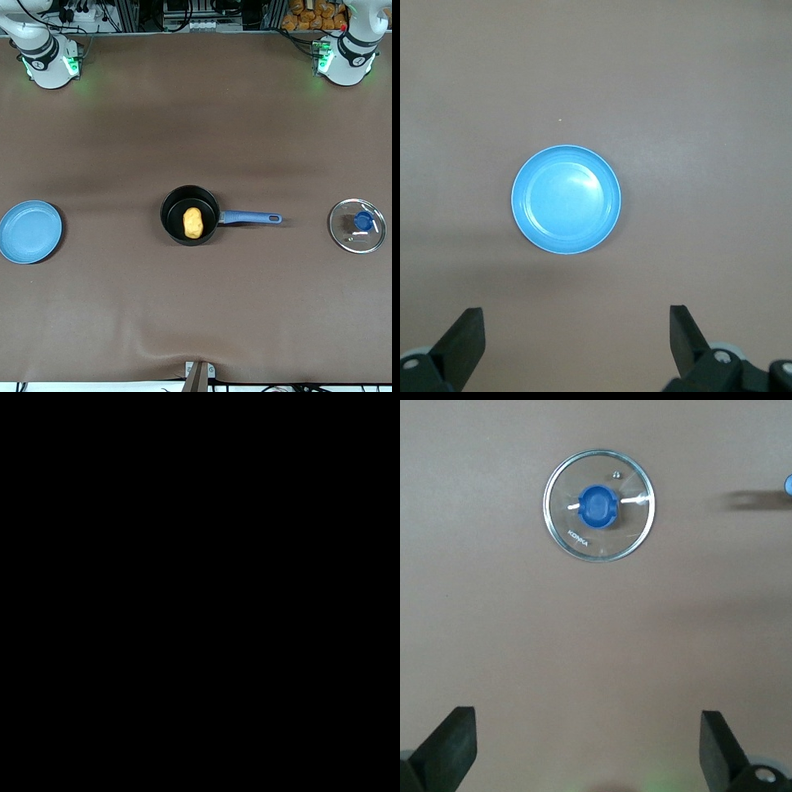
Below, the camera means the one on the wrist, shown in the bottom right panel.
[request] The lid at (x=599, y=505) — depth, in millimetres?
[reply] around 536 mm
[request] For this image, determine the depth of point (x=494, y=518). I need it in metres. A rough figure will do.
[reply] around 0.61 m
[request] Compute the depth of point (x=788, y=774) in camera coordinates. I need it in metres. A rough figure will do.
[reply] around 0.67 m
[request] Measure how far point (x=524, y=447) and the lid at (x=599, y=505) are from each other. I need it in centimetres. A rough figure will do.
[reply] around 16 cm
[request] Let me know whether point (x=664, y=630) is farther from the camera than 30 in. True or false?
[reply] false
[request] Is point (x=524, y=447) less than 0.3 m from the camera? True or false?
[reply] false
